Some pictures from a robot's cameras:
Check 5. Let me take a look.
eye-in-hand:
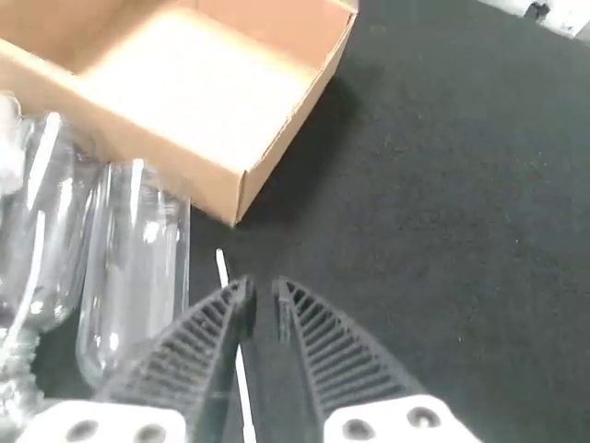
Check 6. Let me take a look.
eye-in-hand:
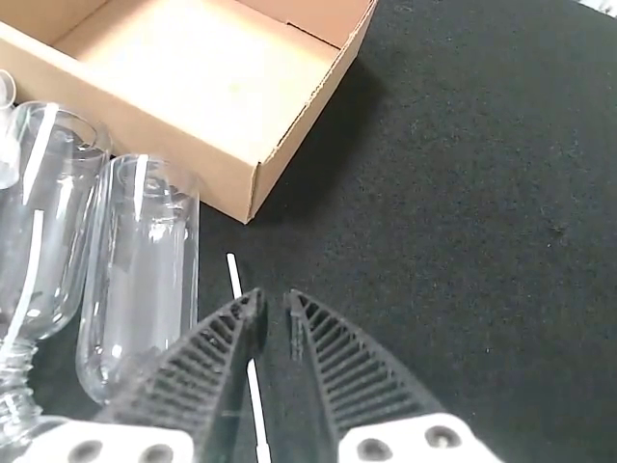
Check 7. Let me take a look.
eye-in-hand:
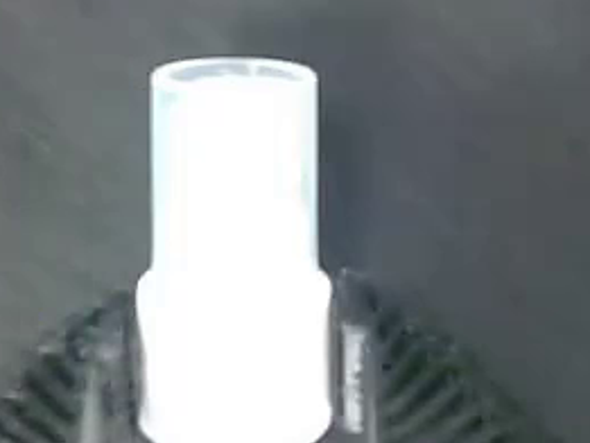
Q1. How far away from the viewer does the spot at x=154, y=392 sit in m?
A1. 0.126 m

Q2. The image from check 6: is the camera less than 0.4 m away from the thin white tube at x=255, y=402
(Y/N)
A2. Y

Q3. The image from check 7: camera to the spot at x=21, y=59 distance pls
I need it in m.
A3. 0.136 m

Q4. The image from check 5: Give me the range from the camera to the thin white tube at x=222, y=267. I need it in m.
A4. 0.219 m

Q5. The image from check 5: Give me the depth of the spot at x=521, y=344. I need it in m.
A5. 0.234 m

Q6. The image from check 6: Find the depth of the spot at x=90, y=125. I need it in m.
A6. 0.198 m

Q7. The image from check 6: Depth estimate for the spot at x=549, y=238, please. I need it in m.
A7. 0.261 m

